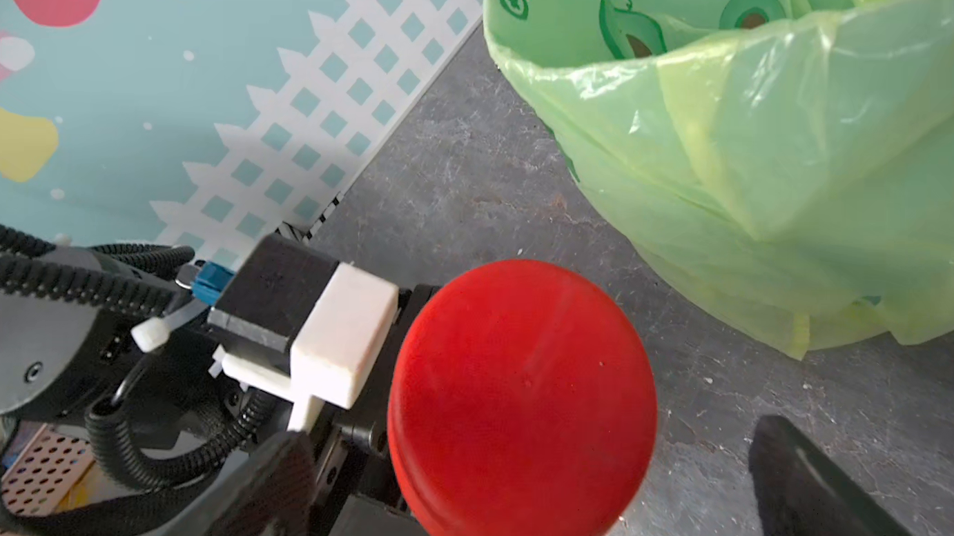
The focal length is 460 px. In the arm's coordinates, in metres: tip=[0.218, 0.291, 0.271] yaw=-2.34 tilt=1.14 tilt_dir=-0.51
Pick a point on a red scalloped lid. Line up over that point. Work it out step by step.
Red scalloped lid: at (522, 412)
Going straight down, the gripper lands at: (730, 524)
Error right in the picture ≈ -0.002 m
Error up in the picture ≈ 0.011 m
Picture right, in the arm's axes = (cos(yaw), sin(yaw)) = (cos(-2.34), sin(-2.34)) = (-0.696, -0.718)
Picture up, in the arm's axes = (-sin(yaw), cos(yaw)) = (0.718, -0.696)
Move = error right * picture right + error up * picture up = -0.002 * (-0.696, -0.718) + 0.011 * (0.718, -0.696) = (0.009, -0.006) m
New position = tip + move = (0.218, 0.291) + (0.009, -0.006) = (0.227, 0.285) m
Distance to move = sqrt(0.009^2 + (-0.006)^2) = 0.011 m
Lined up already (within 0.02 m)? 0.011 < 0.02, so yes
